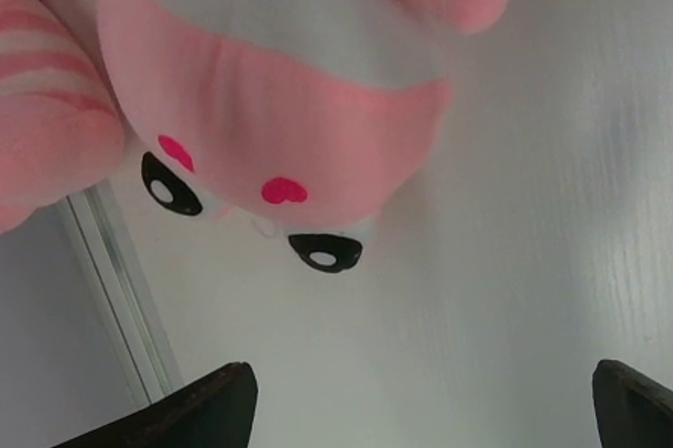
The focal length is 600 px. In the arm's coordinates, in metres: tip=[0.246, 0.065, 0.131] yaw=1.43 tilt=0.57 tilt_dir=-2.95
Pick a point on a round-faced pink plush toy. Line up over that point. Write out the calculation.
Round-faced pink plush toy: pixel (274, 61)
Where the gripper would land: (478, 260)
Gap right in the image ≈ -0.047 m
Gap up in the image ≈ 0.077 m
Image right, in the arm's axes = (cos(yaw), sin(yaw)) = (cos(1.43), sin(1.43)) = (0.140, 0.990)
Image up, in the arm's axes = (-sin(yaw), cos(yaw)) = (-0.990, 0.140)
Move = gap right * image right + gap up * image up = -0.047 * (0.140, 0.990) + 0.077 * (-0.990, 0.140) = (-0.083, -0.036) m
Goal = tip + move = (0.246, 0.065) + (-0.083, -0.036) = (0.163, 0.029) m
Distance to move = sqrt((-0.083)^2 + (-0.036)^2) = 0.090 m
Lined up before moving (within 0.02 m)? 0.090 >= 0.02, so no
